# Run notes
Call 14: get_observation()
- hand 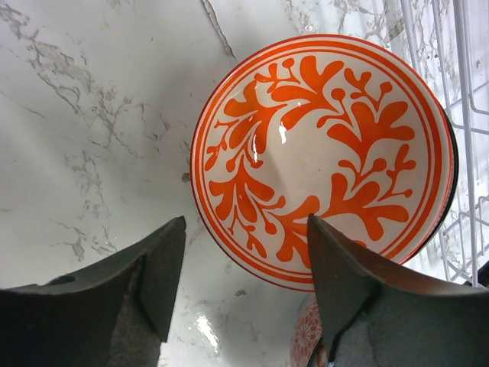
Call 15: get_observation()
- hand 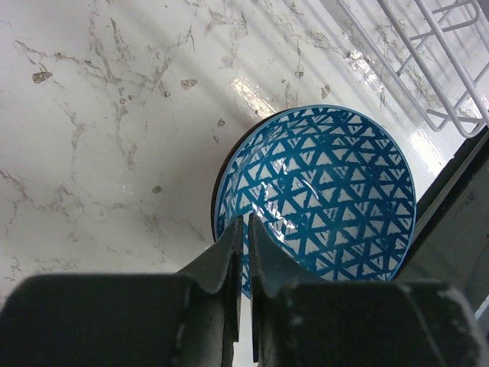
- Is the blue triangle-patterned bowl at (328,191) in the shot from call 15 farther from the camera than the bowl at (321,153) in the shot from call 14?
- Yes
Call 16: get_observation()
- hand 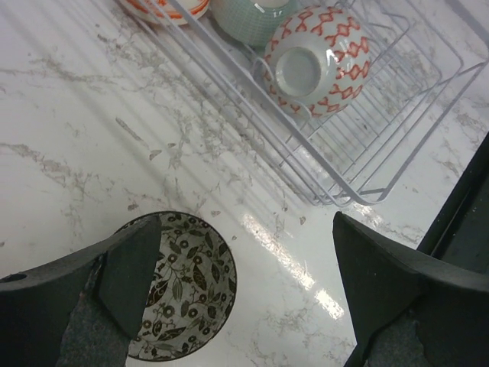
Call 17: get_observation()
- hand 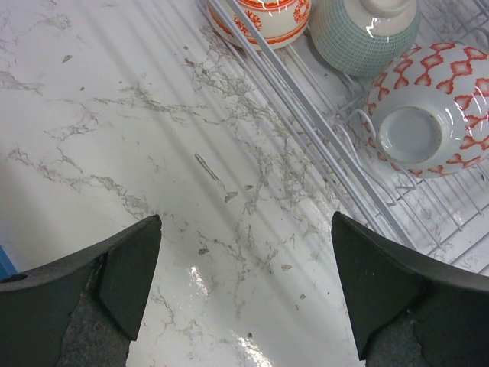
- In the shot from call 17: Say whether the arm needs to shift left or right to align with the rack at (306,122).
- Right
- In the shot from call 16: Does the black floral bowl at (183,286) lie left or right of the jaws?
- Left
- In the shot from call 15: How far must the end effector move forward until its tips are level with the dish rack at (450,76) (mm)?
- 162 millimeters
